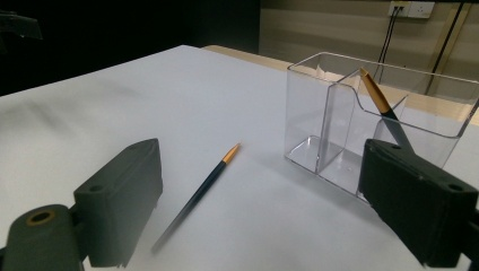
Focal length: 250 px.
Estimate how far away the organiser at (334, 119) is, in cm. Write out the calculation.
Actual size ~ 12.5 cm
Edges: (287, 113), (454, 146)
Size in the image = sqrt((454 - 287)**2 + (146 - 113)**2) = 170 px
Depth = focal length * actual size / size in the image = 250 * 12.5 / 170 = 18.4 cm
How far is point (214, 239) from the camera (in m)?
0.192
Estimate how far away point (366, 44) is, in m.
1.345
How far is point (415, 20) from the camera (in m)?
1.151
